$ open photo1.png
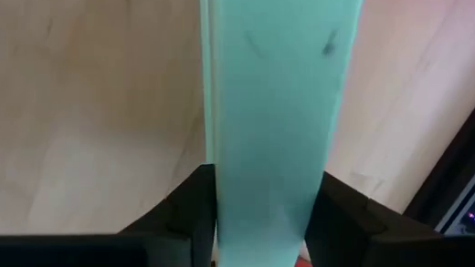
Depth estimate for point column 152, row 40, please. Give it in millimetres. 98
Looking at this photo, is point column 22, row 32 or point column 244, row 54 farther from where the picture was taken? point column 22, row 32
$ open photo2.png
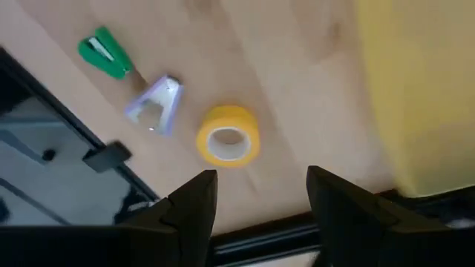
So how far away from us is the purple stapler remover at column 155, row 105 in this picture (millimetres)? 223
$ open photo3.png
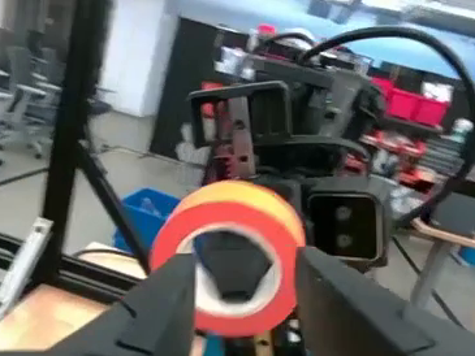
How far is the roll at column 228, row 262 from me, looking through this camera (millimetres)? 160
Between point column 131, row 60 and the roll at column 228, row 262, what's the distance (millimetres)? 5459
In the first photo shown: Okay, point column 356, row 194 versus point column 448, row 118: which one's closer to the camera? point column 356, row 194
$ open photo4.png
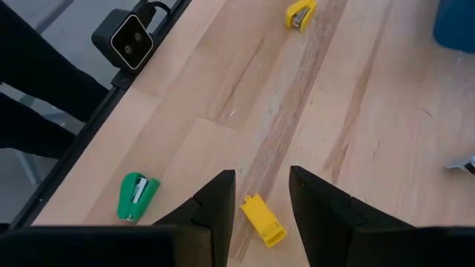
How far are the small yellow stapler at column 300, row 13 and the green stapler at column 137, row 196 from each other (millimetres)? 248
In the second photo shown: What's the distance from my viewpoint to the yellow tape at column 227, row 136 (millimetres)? 258
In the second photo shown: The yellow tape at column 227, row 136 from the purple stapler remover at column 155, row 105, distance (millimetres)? 80
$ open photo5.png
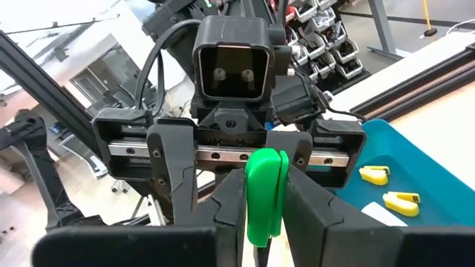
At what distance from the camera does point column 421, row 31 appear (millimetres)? 2202
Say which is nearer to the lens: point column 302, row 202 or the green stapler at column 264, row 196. point column 302, row 202
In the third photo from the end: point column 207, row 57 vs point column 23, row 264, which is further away point column 207, row 57
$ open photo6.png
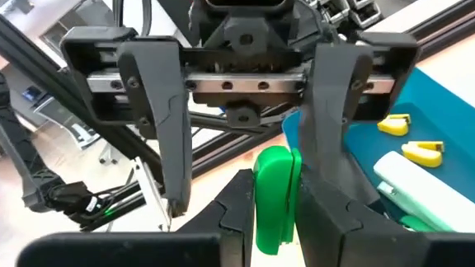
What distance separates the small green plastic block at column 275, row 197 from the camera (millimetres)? 94
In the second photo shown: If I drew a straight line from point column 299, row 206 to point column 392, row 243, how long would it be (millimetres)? 288
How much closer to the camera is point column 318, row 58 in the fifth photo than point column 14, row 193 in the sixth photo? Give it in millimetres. 1865
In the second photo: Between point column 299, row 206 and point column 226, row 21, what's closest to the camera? point column 226, row 21
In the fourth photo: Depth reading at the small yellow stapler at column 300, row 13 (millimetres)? 262
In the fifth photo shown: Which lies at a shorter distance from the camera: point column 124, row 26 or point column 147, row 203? point column 147, row 203
